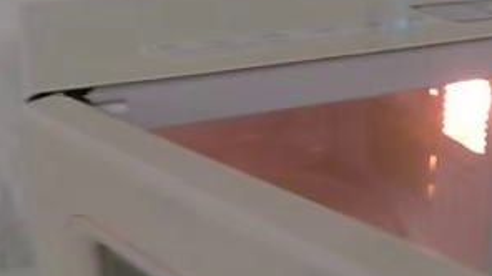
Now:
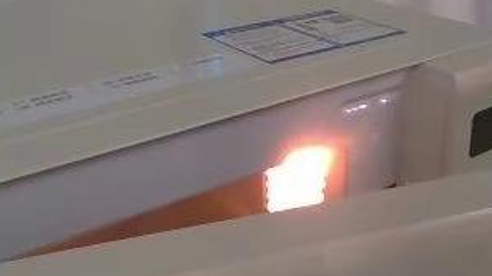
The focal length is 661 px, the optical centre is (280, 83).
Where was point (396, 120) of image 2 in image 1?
out of view
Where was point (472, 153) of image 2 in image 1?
out of view
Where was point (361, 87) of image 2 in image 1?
out of view
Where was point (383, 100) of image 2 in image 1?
out of view
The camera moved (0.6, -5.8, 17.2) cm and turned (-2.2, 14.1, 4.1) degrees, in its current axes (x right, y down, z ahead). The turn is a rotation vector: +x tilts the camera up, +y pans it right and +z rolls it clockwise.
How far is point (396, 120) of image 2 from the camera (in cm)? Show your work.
Same point in image 1: out of view, so can't triangulate
Depth by eye ≈ 31.9 cm
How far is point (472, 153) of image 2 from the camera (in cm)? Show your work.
Same point in image 1: out of view, so can't triangulate
Depth by eye ≈ 32.2 cm
